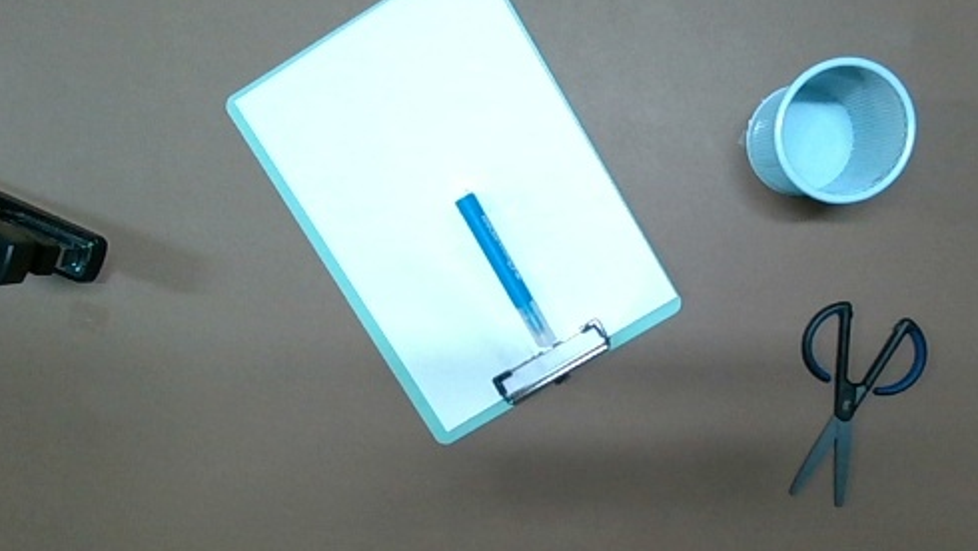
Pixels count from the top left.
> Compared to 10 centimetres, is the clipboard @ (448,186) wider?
yes
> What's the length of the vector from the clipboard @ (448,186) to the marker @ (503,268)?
7.6 centimetres
